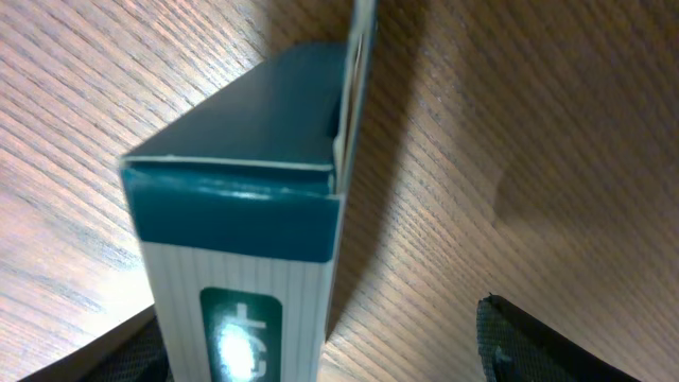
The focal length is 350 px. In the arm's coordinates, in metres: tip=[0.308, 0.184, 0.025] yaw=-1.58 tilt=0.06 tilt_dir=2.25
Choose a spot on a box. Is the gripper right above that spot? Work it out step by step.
Box: pixel (237, 178)
Going straight down, the gripper lands at: (345, 232)
Offset right in the picture ≈ -0.008 m
Offset up in the picture ≈ 0.061 m
Picture right, in the arm's axes = (cos(yaw), sin(yaw)) = (cos(-1.58), sin(-1.58)) = (-0.009, -1.000)
Picture up, in the arm's axes = (-sin(yaw), cos(yaw)) = (1.000, -0.009)
Move = offset right · picture right + offset up · picture up = -0.008 · (-0.009, -1.000) + 0.061 · (1.000, -0.009) = (0.061, 0.007) m
Goal = tip + move = (0.308, 0.184) + (0.061, 0.007) = (0.369, 0.191) m
Distance to move = √(0.061² + 0.007²) = 0.061 m
Lined up (within 0.02 m)? 0.061 ≥ 0.02, so no
